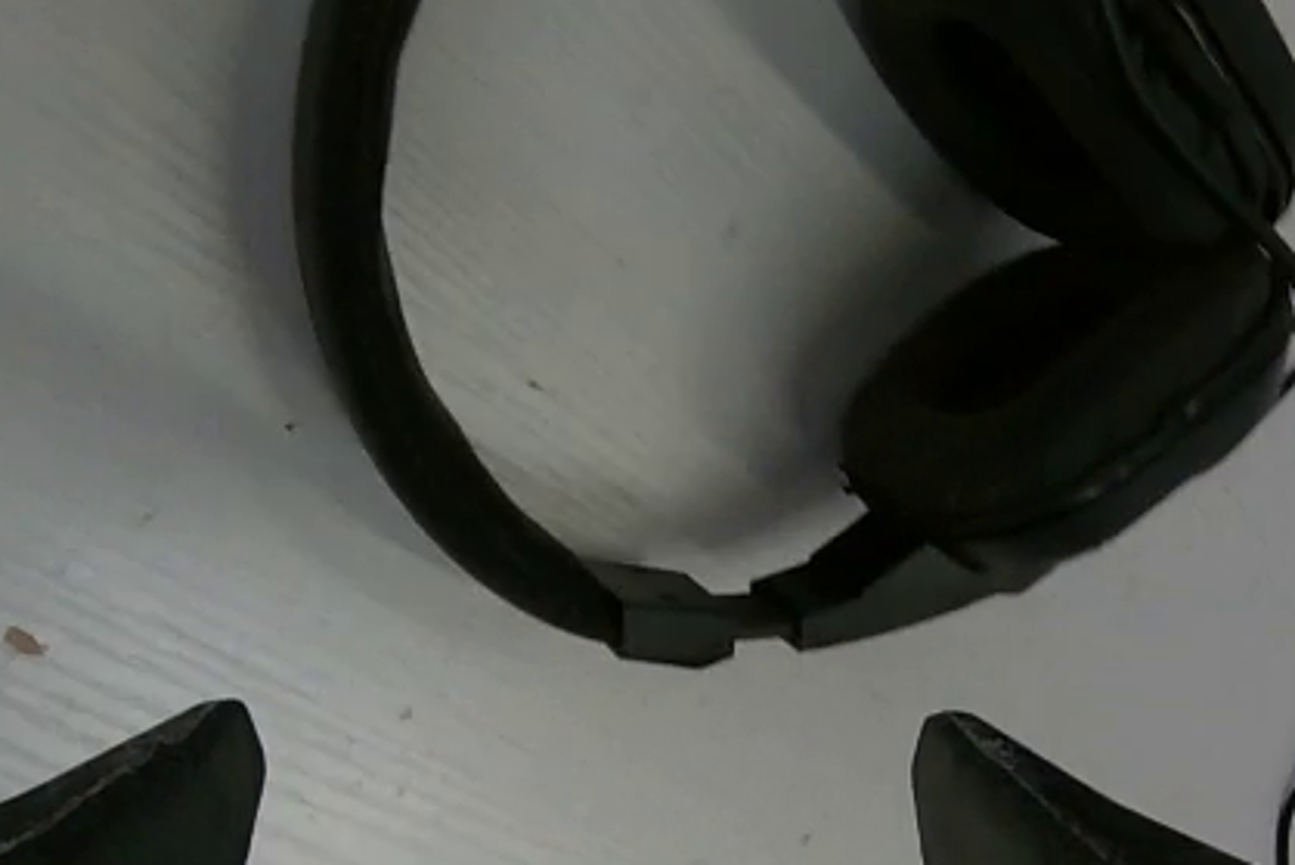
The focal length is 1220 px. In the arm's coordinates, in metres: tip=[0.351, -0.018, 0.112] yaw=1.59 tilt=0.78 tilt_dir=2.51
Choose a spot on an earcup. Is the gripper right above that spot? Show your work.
Earcup: pixel (1076, 382)
Where the gripper would land: (343, 562)
Error right in the picture ~ 0.114 m
Error up in the picture ~ 0.033 m
Picture right, in the arm's axes = (cos(yaw), sin(yaw)) = (cos(1.59), sin(1.59)) = (-0.019, 1.000)
Picture up, in the arm's axes = (-sin(yaw), cos(yaw)) = (-1.000, -0.019)
Move = error right * picture right + error up * picture up = 0.114 * (-0.019, 1.000) + 0.033 * (-1.000, -0.019) = (-0.035, 0.113) m
New position = tip + move = (0.351, -0.018) + (-0.035, 0.113) = (0.316, 0.095) m
Length of the move = sqrt((-0.035)**2 + 0.113**2) = 0.118 m
Lined up (within 0.02 m)? 0.118 >= 0.02, so no
